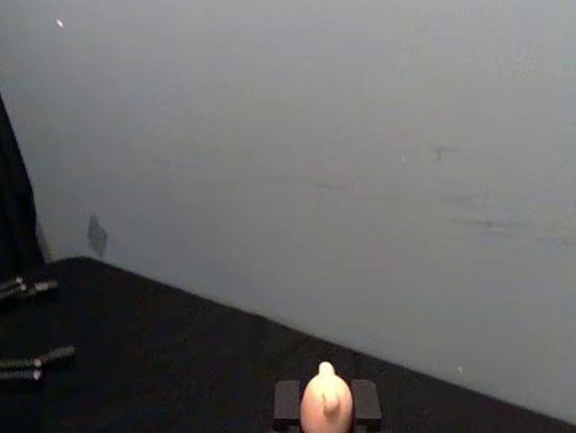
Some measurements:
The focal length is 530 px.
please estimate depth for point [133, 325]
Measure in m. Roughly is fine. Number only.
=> 0.66
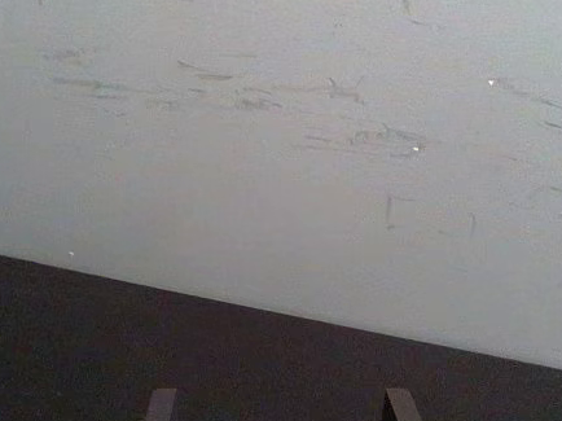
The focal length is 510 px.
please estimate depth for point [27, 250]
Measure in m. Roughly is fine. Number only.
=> 0.44
